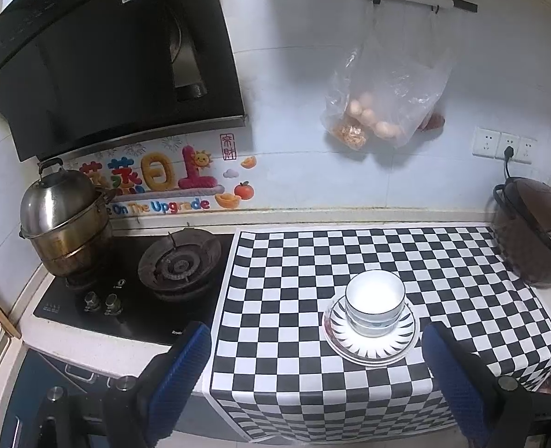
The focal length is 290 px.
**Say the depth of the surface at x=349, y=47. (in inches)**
23.3 in

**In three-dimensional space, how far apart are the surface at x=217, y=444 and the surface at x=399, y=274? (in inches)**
42.8 in

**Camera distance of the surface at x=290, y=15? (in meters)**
0.562 m

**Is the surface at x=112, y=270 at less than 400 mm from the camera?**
No

